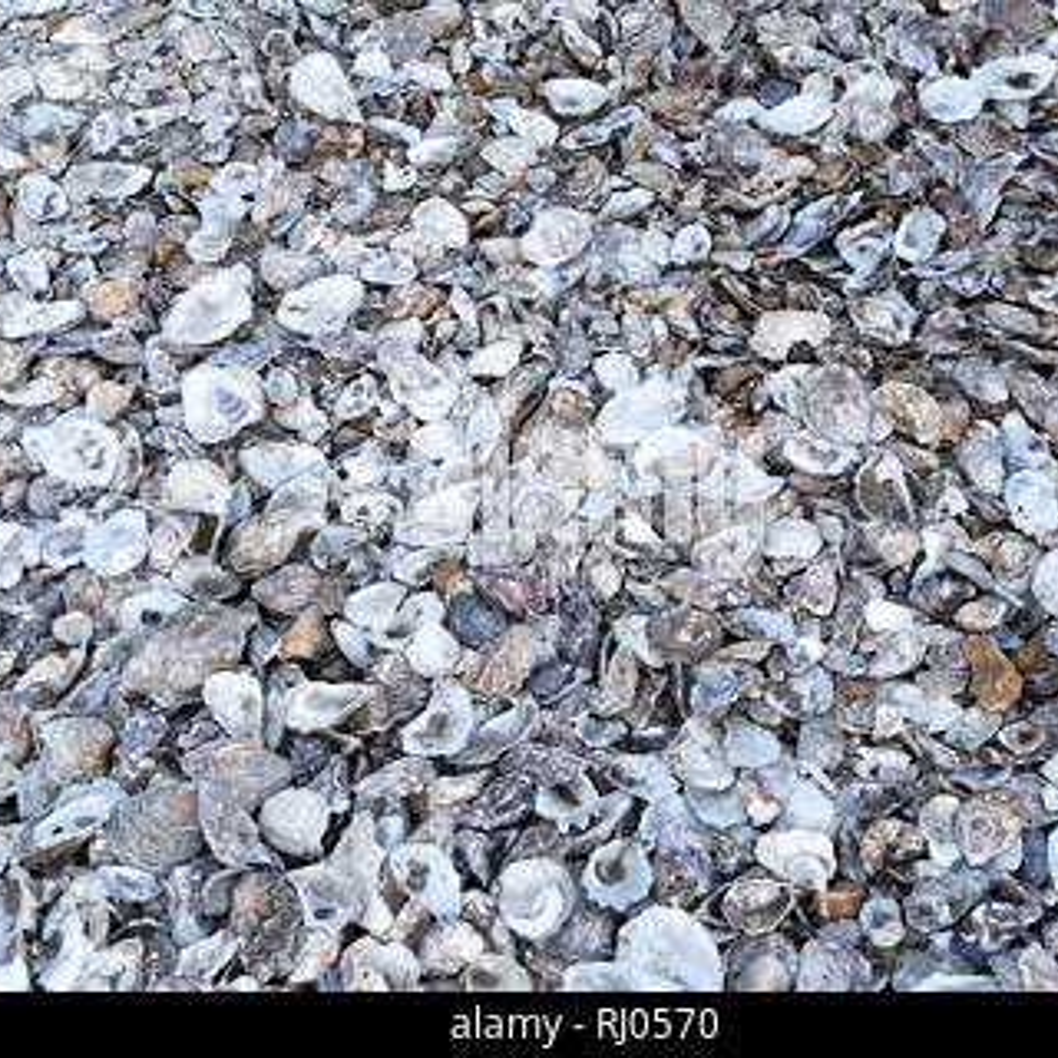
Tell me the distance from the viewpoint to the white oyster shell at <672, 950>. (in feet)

4.2

